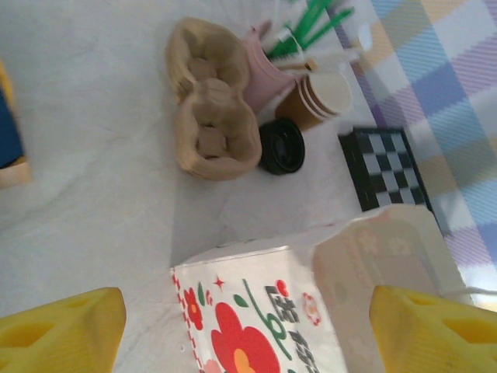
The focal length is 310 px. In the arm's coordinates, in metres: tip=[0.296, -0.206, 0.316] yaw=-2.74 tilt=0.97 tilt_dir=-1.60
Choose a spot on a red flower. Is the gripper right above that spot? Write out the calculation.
Red flower: at (194, 308)
Spot straight below the gripper: (103, 312)
Gap right in the picture: about 0.085 m
Gap up in the picture: about 0.003 m
Picture right, in the arm's axes = (cos(yaw), sin(yaw)) = (cos(-2.74), sin(-2.74)) = (-0.920, -0.391)
Picture up, in the arm's axes = (-sin(yaw), cos(yaw)) = (0.391, -0.920)
Move = gap right * picture right + gap up * picture up = 0.085 * (-0.920, -0.391) + 0.003 * (0.391, -0.920) = (-0.077, -0.036) m
Goal = tip + move = (0.296, -0.206) + (-0.077, -0.036) = (0.219, -0.242) m
Length of the move = sqrt((-0.077)^2 + (-0.036)^2) = 0.085 m
Lined up (within 0.02 m)? 0.085 >= 0.02, so no
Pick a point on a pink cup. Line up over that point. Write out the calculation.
Pink cup: at (268, 81)
Spot straight below the gripper: (103, 312)
Gap right in the picture: about 0.159 m
Gap up in the picture: about 0.306 m
Picture right, in the arm's axes = (cos(yaw), sin(yaw)) = (cos(-2.74), sin(-2.74)) = (-0.920, -0.391)
Picture up, in the arm's axes = (-sin(yaw), cos(yaw)) = (0.391, -0.920)
Move = gap right * picture right + gap up * picture up = 0.159 * (-0.920, -0.391) + 0.306 * (0.391, -0.920) = (-0.027, -0.344) m
Goal = tip + move = (0.296, -0.206) + (-0.027, -0.344) = (0.269, -0.550) m
Length of the move = sqrt((-0.027)^2 + (-0.344)^2) = 0.345 m
Lined up before moving (within 0.02 m)? 0.345 >= 0.02, so no
